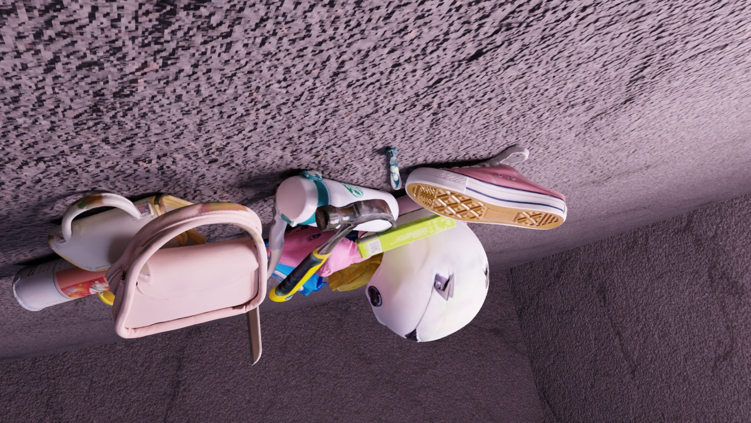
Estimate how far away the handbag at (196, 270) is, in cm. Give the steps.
Opposite edges: (108, 287), (266, 252)
True span parallel to the image plane: about 19.4 cm
Apparent span = sqrt((266 - 108)^2 + (287 - 252)^2) = 162 px
Focal length: about 540 px
Distance = focal length * true span / apparent span = 540 * 19.4 / 162 = 64.7 cm
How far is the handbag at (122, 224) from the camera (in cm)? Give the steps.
Opposite edges: (48, 241), (192, 203)
True span parallel to the image plane: about 18.4 cm
Apparent span = sqrt((192 - 48)^2 + (241 - 203)^2) = 149 px
Distance = focal length * true span / apparent span = 540 * 18.4 / 149 = 66.7 cm
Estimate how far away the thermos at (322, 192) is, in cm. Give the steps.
Opposite edges: (275, 197), (398, 206)
True span parallel to the image plane: about 17.2 cm
Apparent span = sqrt((398 - 275)^2 + (206 - 197)^2) = 123 px
Distance = focal length * true span / apparent span = 540 * 17.2 / 123 = 75.5 cm
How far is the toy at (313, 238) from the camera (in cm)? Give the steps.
Opposite edges: (283, 243), (364, 260)
True span parallel to the image plane: about 14.3 cm
Apparent span = sqrt((364 - 283)^2 + (260 - 243)^2) = 83 px
Distance = focal length * true span / apparent span = 540 * 14.3 / 83 = 93.0 cm
